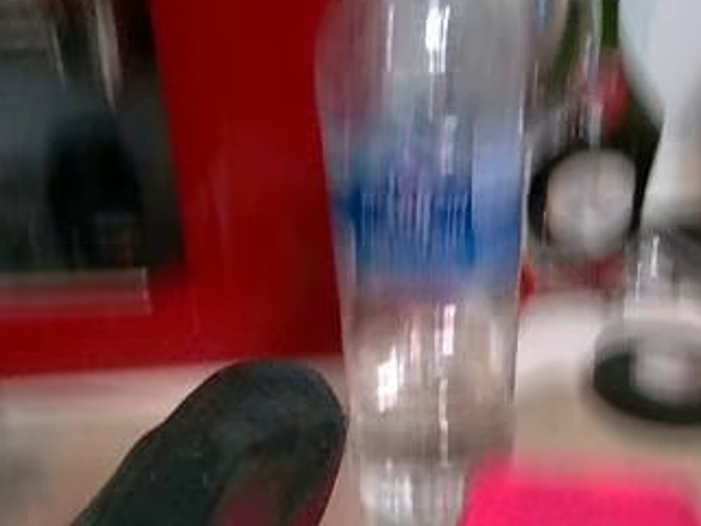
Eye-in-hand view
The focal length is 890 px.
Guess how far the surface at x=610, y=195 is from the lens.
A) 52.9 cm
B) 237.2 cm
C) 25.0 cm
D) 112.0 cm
A)
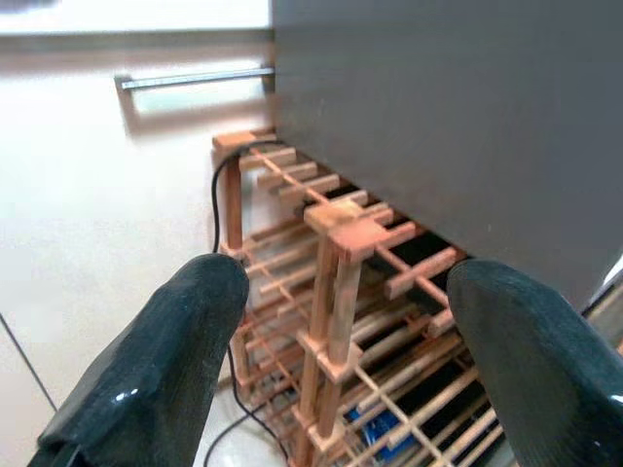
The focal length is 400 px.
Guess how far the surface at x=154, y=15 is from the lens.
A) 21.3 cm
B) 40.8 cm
B)
